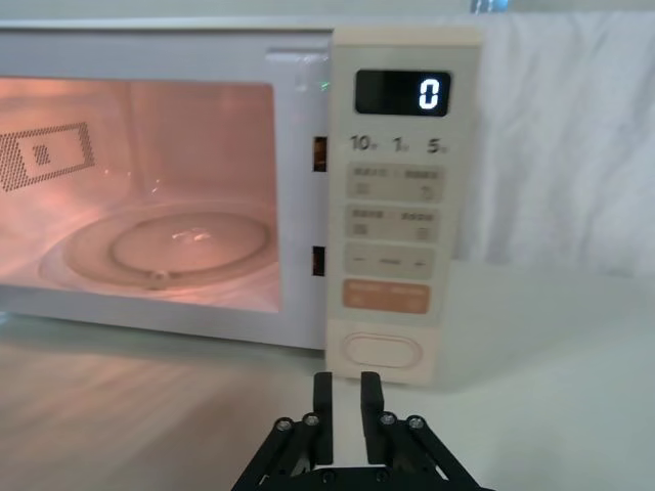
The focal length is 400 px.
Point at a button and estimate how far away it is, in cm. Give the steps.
Pixel: (381, 350)
Endpoints: (344, 347), (422, 355)
Size in pixels = √((422 − 344)² + (355 − 347)²) = 78 px
Actual size ≈ 5.5 cm
Distance from the camera = focal length × actual size ÷ size in pixels = 400 × 5.5 ÷ 78 = 28.2 cm
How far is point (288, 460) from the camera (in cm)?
12.7
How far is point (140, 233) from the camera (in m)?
0.476
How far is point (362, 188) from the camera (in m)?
0.243
